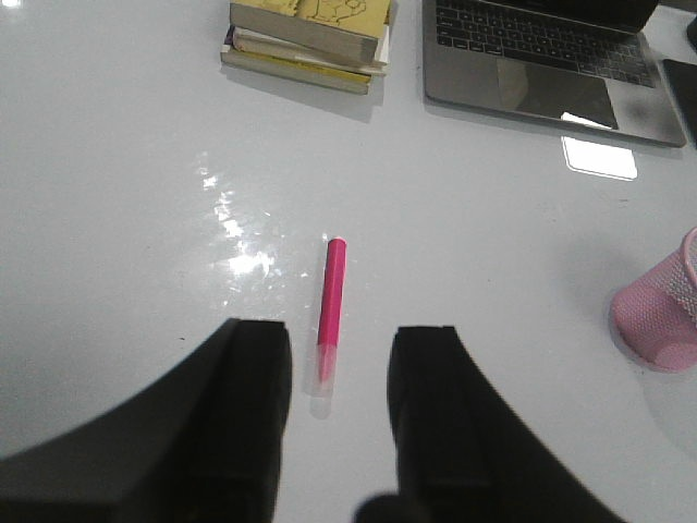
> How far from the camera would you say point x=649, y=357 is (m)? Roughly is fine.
0.44 metres
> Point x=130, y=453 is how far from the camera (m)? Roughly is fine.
0.07 metres
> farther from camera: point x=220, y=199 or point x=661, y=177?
Point x=661, y=177
